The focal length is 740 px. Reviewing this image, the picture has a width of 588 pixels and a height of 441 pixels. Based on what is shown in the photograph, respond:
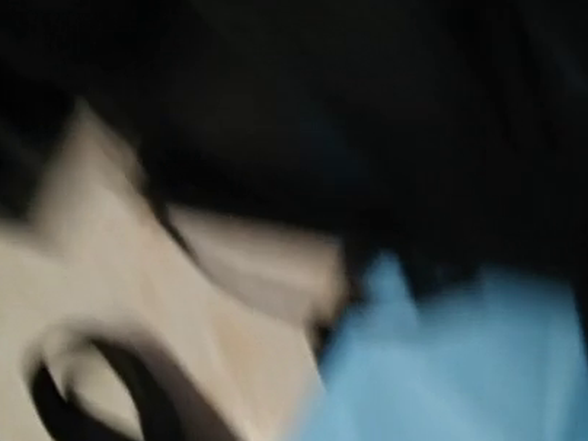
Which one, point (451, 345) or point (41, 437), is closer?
point (451, 345)

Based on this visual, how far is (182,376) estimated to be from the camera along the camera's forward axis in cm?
29.0

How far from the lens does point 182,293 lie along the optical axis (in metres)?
0.308

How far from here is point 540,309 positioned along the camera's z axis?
0.208m

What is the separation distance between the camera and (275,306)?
272 millimetres

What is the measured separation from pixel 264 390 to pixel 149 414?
4.7 cm

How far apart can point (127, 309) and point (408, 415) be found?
0.153m

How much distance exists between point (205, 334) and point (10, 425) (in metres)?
0.120

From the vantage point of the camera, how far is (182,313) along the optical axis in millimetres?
304

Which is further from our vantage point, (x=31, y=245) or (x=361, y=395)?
(x=31, y=245)

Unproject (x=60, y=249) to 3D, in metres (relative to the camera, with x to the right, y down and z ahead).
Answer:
(-0.118, 0.014, 0.365)

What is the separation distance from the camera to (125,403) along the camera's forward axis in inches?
11.79

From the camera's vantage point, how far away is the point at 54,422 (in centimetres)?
30.2

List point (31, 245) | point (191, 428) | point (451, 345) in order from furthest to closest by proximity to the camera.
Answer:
point (31, 245) > point (191, 428) > point (451, 345)

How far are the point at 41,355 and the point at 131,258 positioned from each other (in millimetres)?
65

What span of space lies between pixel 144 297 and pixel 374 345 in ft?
0.420

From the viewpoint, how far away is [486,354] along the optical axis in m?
0.211

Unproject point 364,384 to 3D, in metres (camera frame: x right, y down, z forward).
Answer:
(0.022, 0.051, 0.224)

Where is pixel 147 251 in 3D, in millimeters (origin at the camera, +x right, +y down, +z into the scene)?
(-66, 14, 330)

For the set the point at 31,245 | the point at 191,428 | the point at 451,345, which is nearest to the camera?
the point at 451,345

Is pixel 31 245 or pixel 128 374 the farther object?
pixel 31 245

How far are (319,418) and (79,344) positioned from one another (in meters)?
0.150

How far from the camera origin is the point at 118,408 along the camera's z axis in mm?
301
